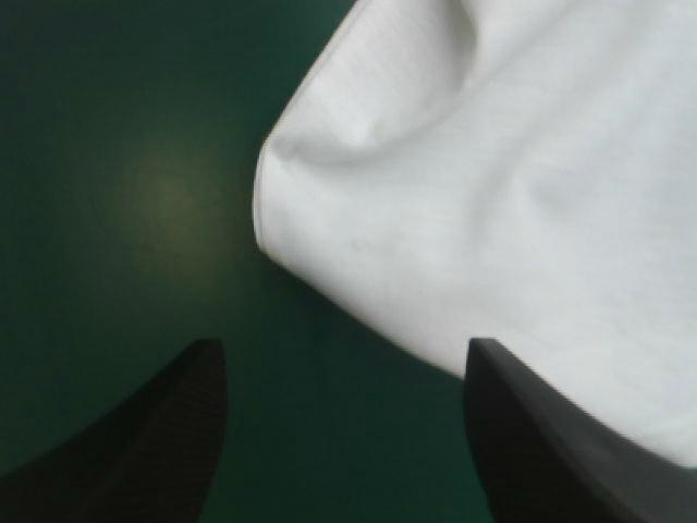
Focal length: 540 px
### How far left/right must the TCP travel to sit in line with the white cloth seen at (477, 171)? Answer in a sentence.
In the left-right direction, the white cloth is displaced from the claw by 4.2 cm right.

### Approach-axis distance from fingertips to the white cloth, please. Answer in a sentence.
The approach depth from the fingertips to the white cloth is about 6.6 cm.

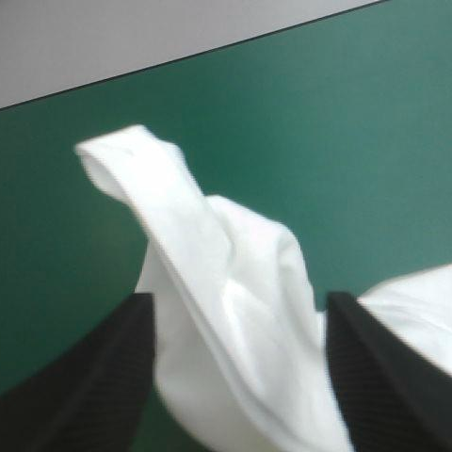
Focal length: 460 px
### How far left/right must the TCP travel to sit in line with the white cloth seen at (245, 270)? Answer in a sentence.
In the left-right direction, the white cloth seen at (245, 270) is displaced from the claw by 0.3 cm right.

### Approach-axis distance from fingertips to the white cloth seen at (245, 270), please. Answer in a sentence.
The approach depth from the fingertips to the white cloth seen at (245, 270) is about 9.5 cm.

